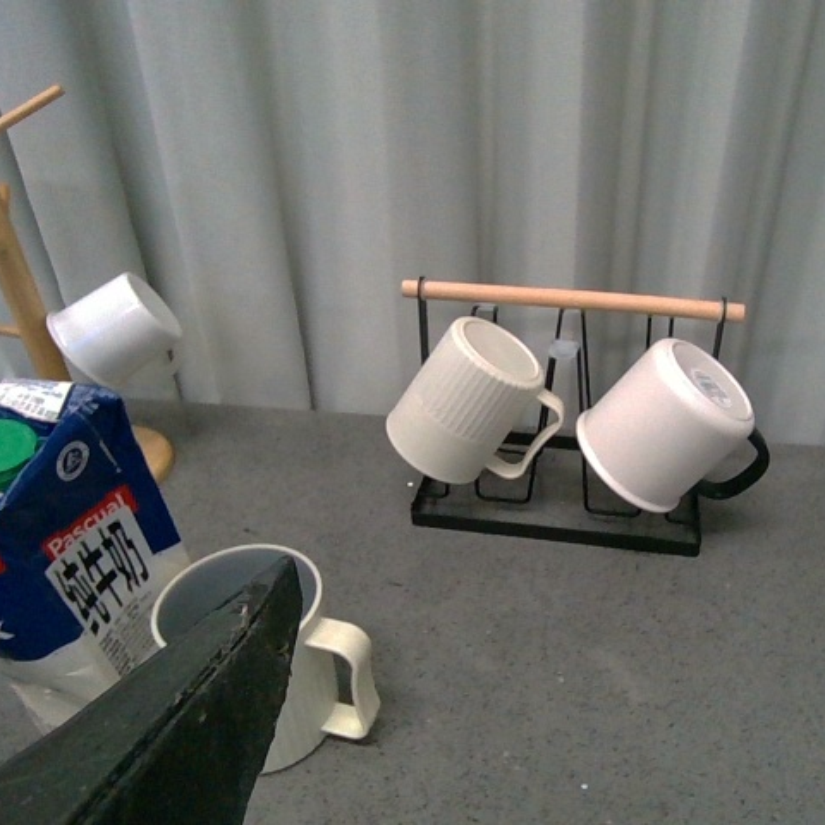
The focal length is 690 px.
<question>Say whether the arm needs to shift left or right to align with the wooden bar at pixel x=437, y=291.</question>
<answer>Left, no doubt.</answer>
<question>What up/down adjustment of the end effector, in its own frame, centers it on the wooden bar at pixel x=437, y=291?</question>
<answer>Shift 10.2 centimetres down.</answer>
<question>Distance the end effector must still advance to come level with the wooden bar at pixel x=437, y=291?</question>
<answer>It's 41.4 centimetres.</answer>
